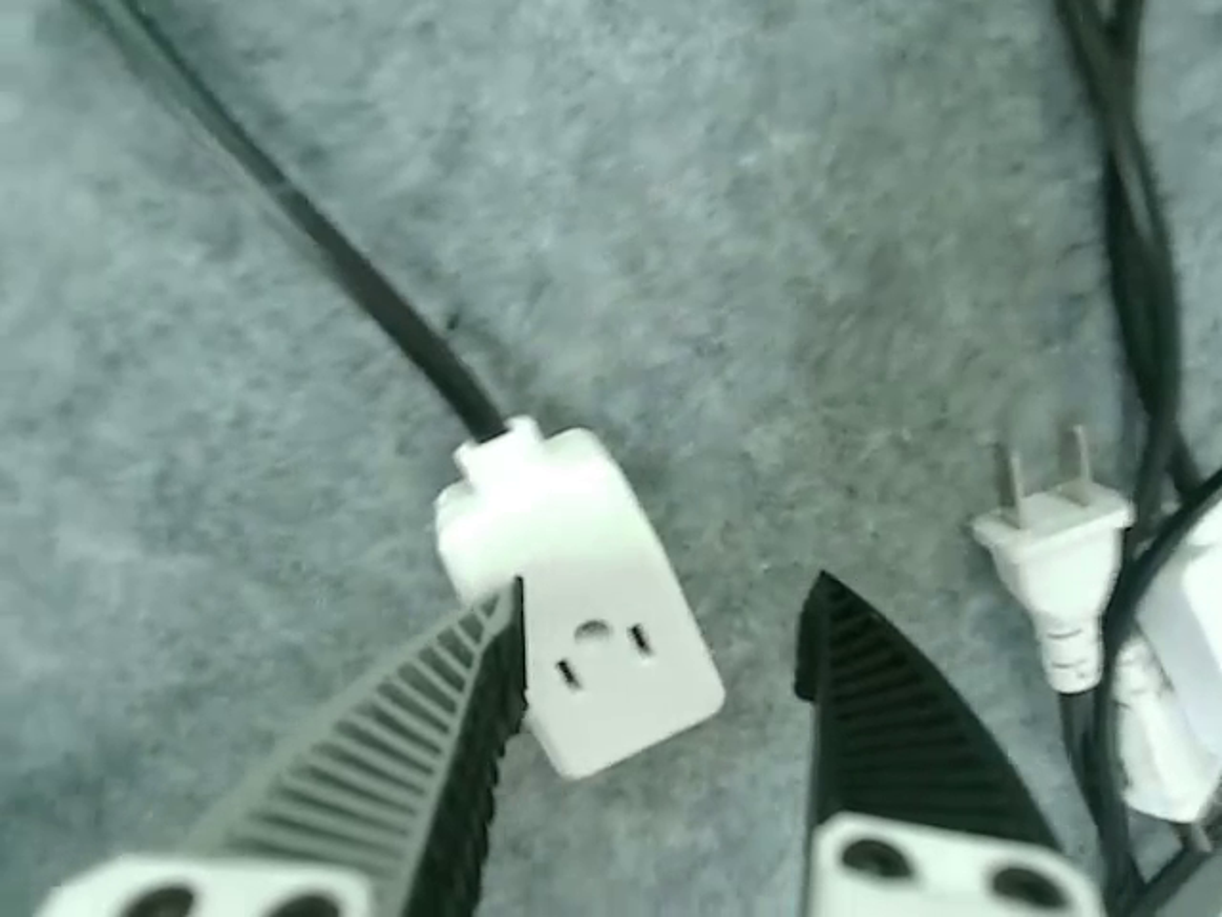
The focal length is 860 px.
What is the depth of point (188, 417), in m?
0.124
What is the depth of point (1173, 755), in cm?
18.0
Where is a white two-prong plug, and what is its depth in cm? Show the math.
Position in the image: (1054, 539)
Opposite edges: (1008, 589), (1124, 530)
Apparent size = √((1124 - 1008)² + (589 - 530)²) = 130 px
Real size ≈ 2.3 cm
Depth = focal length × real size / apparent size = 860 × 2.3 / 130 = 15.2 cm
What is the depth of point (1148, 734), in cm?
17.9
